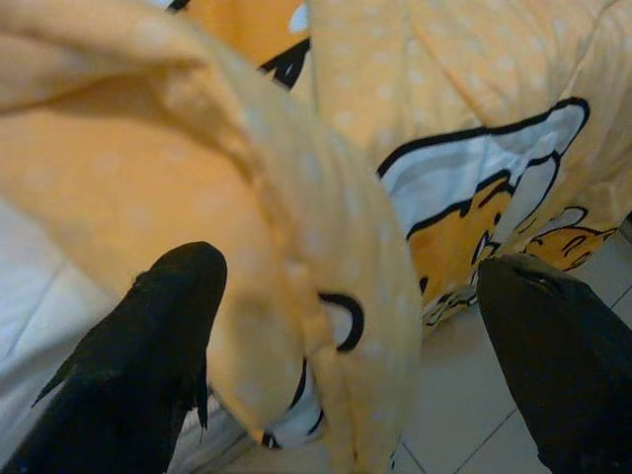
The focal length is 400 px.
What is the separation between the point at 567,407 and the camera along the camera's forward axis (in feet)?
0.225

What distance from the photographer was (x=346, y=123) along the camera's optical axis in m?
0.224

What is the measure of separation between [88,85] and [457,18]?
24.6 centimetres

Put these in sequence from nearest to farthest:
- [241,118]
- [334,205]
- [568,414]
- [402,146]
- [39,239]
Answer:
1. [568,414]
2. [241,118]
3. [334,205]
4. [39,239]
5. [402,146]

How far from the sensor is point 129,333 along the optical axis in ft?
0.213

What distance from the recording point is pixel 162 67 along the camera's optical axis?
13.7 centimetres

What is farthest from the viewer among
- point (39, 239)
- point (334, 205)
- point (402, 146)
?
point (402, 146)

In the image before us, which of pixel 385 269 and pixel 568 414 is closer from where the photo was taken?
pixel 568 414

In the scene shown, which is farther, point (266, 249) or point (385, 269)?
point (385, 269)

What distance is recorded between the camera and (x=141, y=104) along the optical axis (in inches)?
6.26

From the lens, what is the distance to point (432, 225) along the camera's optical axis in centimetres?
26.9

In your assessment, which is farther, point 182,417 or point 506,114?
point 506,114

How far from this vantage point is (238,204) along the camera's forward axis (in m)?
0.164

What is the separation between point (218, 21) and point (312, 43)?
0.186ft

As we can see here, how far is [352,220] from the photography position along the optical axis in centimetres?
17.4

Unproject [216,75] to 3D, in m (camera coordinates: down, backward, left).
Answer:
(-0.054, -0.135, 0.034)

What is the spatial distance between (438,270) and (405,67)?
14.3 cm

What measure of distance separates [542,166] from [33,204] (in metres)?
0.347

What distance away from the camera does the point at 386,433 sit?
25.0 centimetres

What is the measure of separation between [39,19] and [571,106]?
0.339 meters

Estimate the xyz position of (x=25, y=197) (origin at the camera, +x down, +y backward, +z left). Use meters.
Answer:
(-0.018, -0.176, 0.129)

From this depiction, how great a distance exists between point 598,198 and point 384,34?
17.23 inches

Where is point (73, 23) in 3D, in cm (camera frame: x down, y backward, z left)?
(-7.2, -13.4, 8.2)
